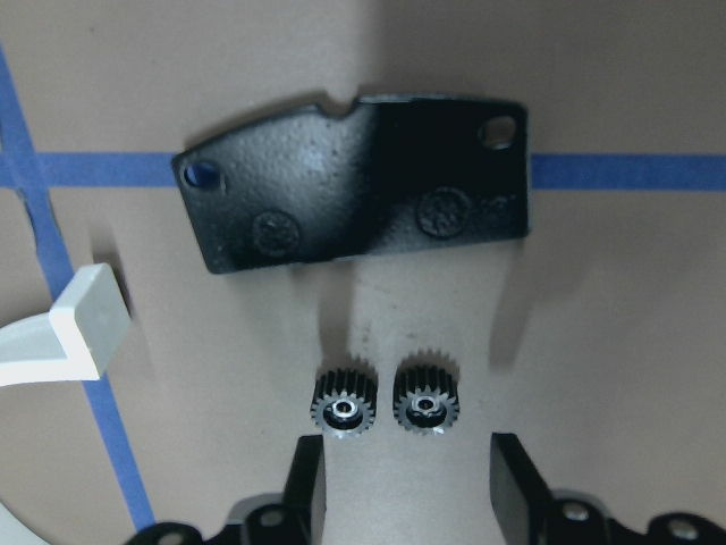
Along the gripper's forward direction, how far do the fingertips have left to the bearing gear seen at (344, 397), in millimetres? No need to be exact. 10 millimetres
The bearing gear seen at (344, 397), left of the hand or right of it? Left
